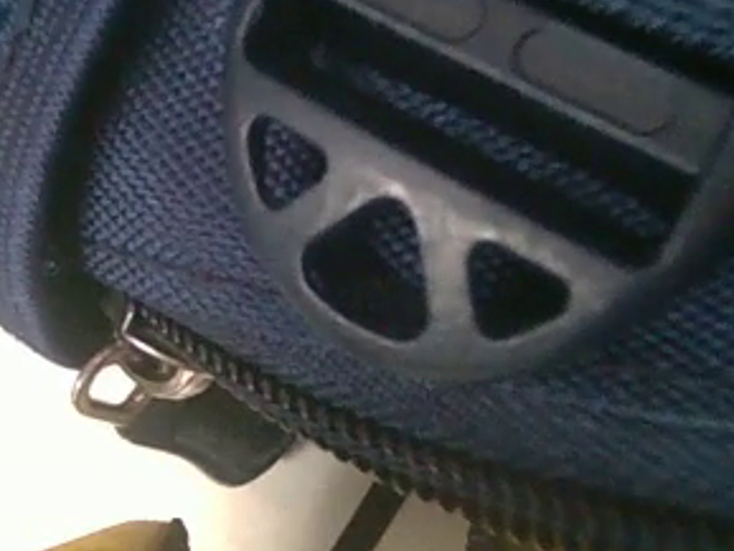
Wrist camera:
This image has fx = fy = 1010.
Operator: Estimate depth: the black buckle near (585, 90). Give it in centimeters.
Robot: Roughly 5.6 centimetres.
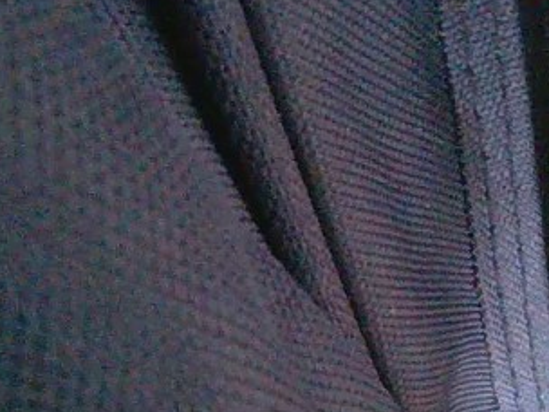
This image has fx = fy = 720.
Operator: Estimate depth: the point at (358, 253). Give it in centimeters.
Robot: Roughly 7.7 centimetres.
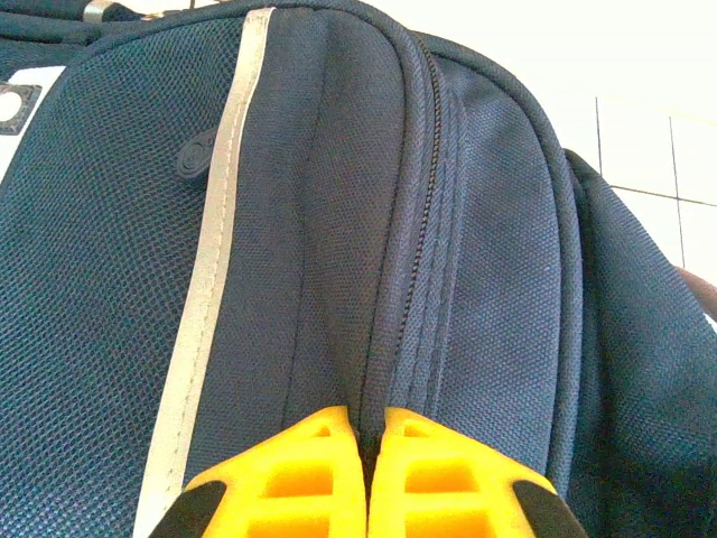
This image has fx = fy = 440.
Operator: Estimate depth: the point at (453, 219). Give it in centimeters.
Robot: Roughly 9.9 centimetres.
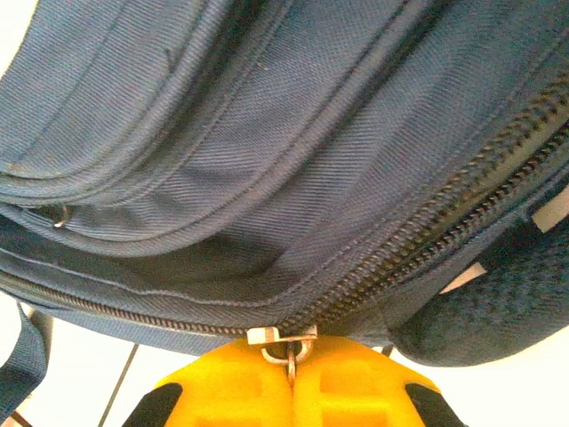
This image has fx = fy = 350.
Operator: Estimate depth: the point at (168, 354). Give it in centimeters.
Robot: Roughly 15.6 centimetres.
